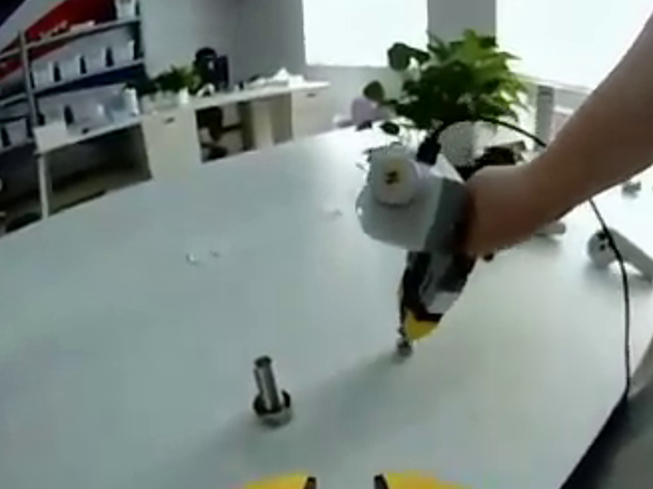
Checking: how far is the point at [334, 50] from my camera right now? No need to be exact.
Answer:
~405 cm
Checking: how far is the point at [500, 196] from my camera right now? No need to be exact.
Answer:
~31 cm
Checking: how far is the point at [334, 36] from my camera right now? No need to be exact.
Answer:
~399 cm
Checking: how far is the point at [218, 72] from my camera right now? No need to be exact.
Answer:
~385 cm
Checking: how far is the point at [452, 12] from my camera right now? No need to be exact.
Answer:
~250 cm
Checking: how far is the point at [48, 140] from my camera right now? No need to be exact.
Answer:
~240 cm
